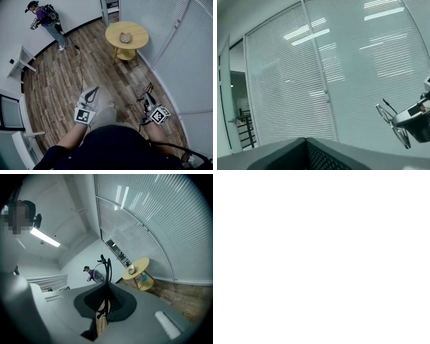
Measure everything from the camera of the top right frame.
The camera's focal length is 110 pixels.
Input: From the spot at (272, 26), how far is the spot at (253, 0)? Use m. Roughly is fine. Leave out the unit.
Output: 0.9
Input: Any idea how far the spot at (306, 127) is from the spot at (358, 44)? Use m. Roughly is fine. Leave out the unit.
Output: 1.1
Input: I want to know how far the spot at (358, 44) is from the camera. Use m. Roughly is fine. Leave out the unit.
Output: 1.1
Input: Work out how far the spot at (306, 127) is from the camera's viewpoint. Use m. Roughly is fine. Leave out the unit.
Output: 1.2
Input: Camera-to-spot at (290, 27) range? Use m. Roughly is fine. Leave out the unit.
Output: 1.3
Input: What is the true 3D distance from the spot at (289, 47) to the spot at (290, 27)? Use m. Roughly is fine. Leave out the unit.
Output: 0.3
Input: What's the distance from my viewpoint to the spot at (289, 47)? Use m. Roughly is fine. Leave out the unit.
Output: 1.3
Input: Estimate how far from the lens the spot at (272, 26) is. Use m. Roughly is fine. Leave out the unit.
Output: 1.4
